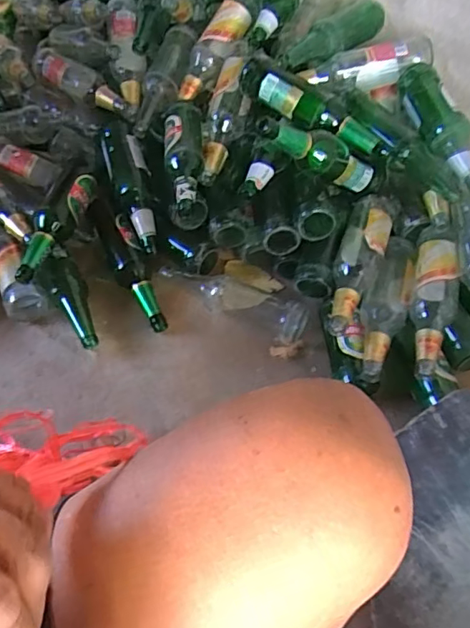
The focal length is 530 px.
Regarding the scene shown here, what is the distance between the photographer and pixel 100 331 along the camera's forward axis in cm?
91.8

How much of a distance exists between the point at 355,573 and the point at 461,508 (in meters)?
0.357

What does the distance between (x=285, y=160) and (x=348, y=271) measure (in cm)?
23.2

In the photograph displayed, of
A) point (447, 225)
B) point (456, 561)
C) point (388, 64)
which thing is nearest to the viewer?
point (456, 561)

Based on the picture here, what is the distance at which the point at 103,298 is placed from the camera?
3.103 ft

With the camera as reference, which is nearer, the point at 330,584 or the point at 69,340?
the point at 330,584

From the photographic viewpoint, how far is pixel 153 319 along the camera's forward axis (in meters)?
0.905

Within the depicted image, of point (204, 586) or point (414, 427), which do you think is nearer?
point (204, 586)

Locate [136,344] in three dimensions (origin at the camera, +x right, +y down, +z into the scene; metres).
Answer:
(-0.168, 0.051, 0.898)

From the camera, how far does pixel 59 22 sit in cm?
114.2

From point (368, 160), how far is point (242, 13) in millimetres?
391

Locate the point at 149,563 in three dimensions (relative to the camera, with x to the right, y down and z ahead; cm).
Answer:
(-3.7, 10.8, 22.9)

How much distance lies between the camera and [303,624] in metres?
0.235

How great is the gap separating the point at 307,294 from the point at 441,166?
0.986 ft

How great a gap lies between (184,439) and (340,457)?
0.249 feet

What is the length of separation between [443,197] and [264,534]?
0.742 m

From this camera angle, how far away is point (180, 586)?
0.736 feet

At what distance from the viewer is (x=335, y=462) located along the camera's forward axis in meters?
0.238

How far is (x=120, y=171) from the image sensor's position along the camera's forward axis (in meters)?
1.025

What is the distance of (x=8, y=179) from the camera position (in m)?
1.034

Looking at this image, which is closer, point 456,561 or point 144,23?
point 456,561

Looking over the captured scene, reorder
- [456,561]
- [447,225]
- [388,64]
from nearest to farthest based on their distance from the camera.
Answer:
[456,561] → [447,225] → [388,64]

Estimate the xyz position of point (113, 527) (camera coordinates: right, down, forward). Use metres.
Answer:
(-0.055, 0.097, 0.240)
